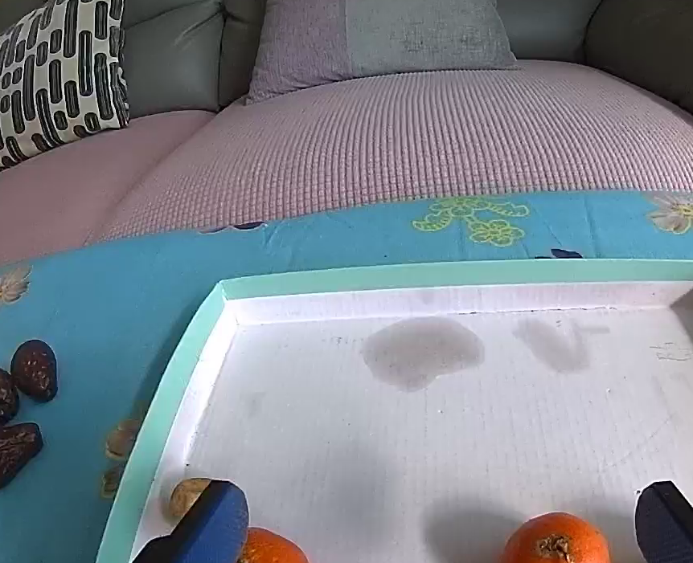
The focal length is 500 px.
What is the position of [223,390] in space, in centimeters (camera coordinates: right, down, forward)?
(-6.4, 5.4, 24.4)

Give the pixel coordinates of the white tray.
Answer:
(441, 277)

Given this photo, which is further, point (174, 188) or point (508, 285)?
point (174, 188)

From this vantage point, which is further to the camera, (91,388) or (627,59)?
(627,59)

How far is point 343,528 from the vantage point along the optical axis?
0.17 meters

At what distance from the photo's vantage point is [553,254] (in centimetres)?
28.8

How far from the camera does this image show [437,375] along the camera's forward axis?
0.741 ft

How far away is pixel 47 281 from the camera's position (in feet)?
1.27

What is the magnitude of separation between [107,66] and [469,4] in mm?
648

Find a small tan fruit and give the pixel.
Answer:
(186, 494)

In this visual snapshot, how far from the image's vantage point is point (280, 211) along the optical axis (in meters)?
0.43

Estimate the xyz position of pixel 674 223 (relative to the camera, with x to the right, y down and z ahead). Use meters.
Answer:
(0.231, -0.049, 0.297)

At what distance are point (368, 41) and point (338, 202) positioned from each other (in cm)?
37.7

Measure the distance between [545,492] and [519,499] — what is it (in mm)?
11

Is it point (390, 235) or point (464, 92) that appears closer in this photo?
point (390, 235)

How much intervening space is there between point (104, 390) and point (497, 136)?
1.305ft

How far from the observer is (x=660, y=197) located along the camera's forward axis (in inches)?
13.02

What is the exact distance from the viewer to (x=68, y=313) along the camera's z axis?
340 mm

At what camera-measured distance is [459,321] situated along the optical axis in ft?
0.83
